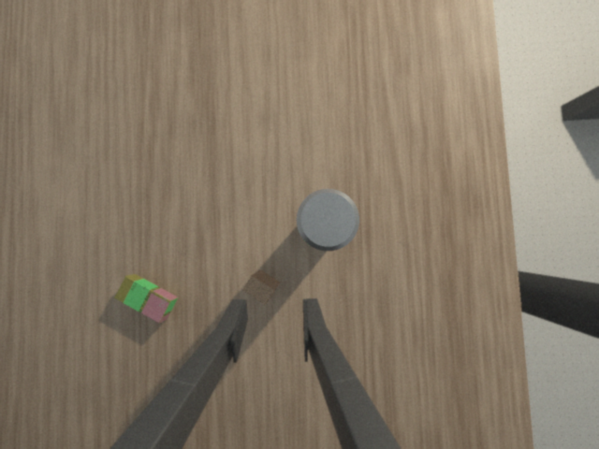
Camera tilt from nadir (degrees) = 4 deg
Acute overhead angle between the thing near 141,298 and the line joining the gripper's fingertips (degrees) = 27 deg
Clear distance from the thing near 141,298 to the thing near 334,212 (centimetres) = 19 cm
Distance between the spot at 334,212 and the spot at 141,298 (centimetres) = 29 cm
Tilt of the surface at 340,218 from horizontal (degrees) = 0 deg
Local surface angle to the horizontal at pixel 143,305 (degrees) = 0 deg
